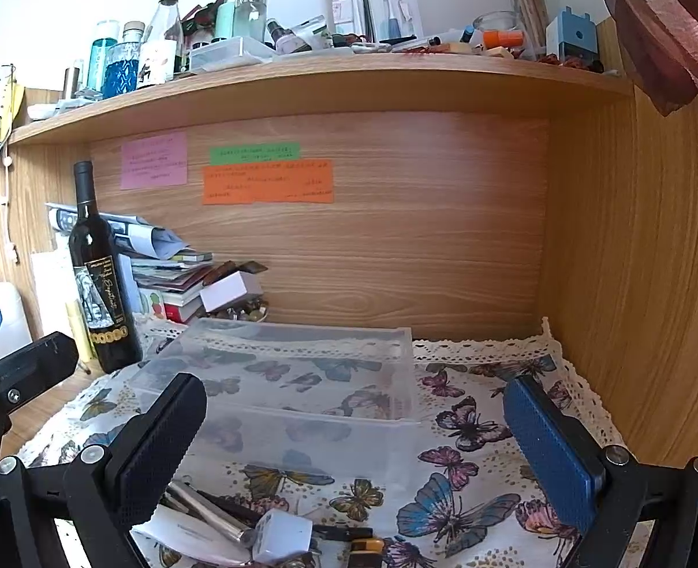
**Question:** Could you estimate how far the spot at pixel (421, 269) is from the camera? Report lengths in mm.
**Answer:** 511

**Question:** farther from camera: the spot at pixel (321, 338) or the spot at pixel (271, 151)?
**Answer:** spot at pixel (271, 151)

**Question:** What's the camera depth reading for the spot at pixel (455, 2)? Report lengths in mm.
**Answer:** 379

